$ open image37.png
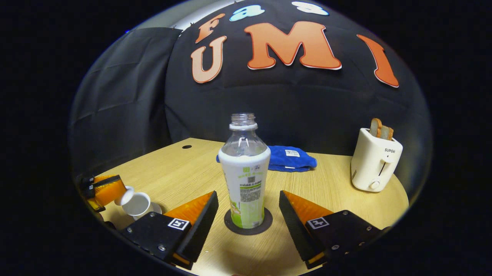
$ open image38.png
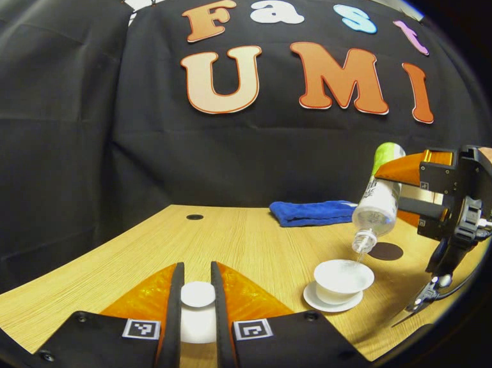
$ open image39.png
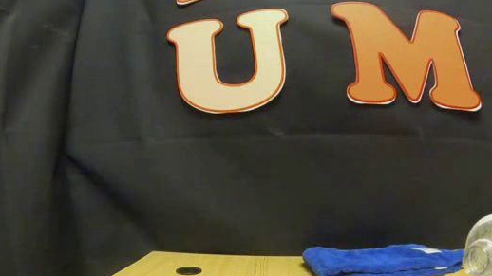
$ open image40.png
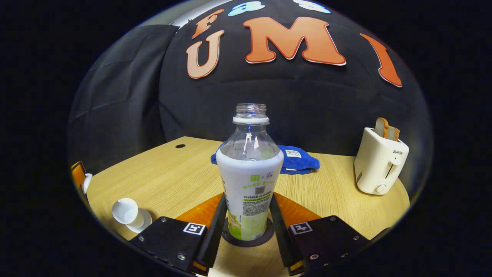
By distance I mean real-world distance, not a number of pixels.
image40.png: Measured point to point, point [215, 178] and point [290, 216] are 11.1 in apart.
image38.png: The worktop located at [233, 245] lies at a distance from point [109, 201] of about 23.2 in.
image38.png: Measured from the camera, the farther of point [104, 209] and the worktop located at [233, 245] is point [104, 209].
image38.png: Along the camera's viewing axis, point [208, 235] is 20.7 in out.
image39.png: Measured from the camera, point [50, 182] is 26.4 in away.
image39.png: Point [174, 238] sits 30.0 in from the camera.
